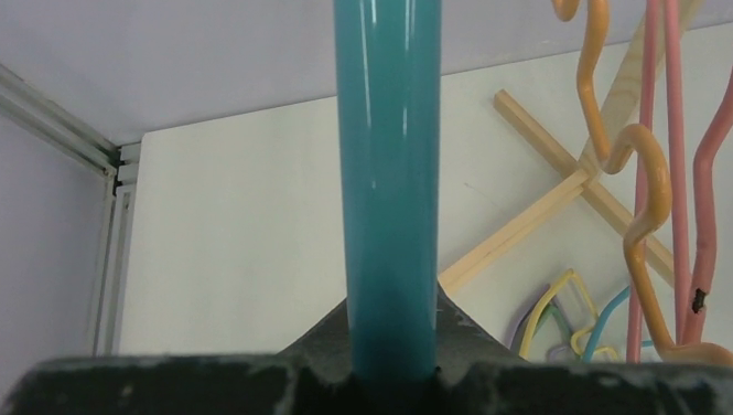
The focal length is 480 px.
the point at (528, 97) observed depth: 0.531m
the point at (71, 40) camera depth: 0.489m
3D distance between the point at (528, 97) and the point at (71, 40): 0.478m
